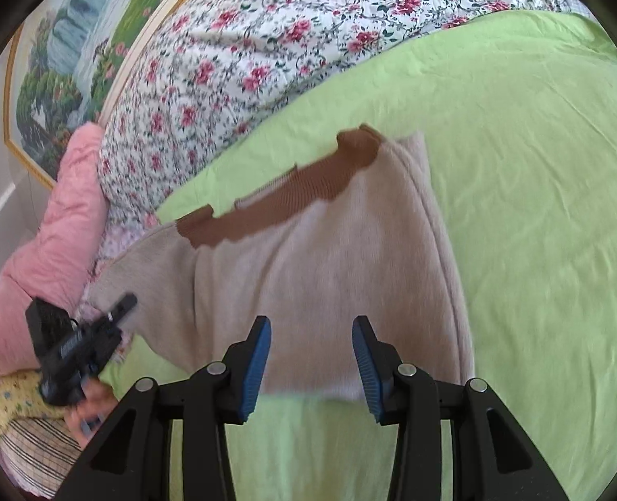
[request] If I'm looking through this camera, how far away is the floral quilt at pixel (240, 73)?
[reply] 32.6 centimetres
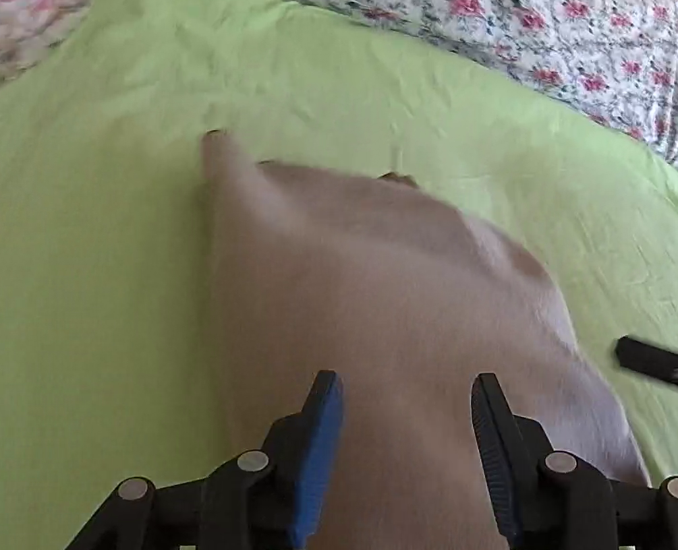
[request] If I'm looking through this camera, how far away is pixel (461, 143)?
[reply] 49.0 centimetres
